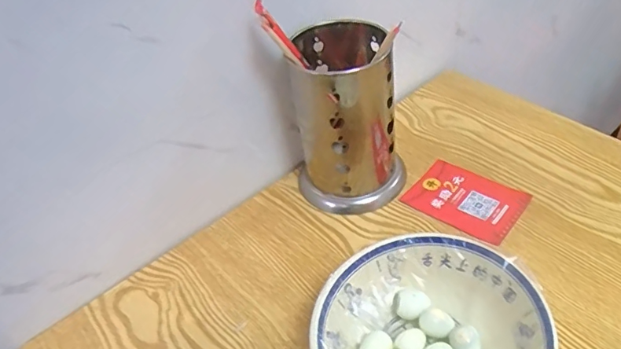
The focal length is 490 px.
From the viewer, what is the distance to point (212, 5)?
20.11 inches

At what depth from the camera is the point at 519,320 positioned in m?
0.361

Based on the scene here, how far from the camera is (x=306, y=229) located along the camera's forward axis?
0.510 metres

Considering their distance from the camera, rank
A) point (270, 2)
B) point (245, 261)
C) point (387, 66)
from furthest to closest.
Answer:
point (270, 2), point (245, 261), point (387, 66)

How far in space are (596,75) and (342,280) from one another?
3.918 feet

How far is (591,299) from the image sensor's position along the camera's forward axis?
0.404 m

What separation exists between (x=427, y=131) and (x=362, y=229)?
0.176 metres

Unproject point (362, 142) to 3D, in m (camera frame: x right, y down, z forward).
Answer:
(0.052, -0.031, 0.481)

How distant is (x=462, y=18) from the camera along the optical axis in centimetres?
68.3

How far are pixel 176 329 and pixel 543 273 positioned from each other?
1.096 ft

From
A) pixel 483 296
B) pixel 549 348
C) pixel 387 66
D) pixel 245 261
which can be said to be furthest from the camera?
pixel 245 261

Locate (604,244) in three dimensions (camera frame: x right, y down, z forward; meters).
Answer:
(0.280, 0.067, 0.442)

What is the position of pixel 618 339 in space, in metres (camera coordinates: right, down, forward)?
(0.250, 0.134, 0.372)

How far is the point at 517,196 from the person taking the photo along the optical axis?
503 mm

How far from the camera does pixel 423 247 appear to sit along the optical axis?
1.353 ft

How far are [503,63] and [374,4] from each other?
318mm

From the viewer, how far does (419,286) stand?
0.420 meters

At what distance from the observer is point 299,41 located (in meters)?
0.492

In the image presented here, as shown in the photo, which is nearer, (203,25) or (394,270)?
(394,270)

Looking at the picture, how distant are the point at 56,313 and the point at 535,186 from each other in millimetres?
482

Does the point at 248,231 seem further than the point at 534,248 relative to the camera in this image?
Yes

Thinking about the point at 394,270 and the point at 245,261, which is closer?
the point at 394,270

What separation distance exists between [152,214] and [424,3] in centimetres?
42.3
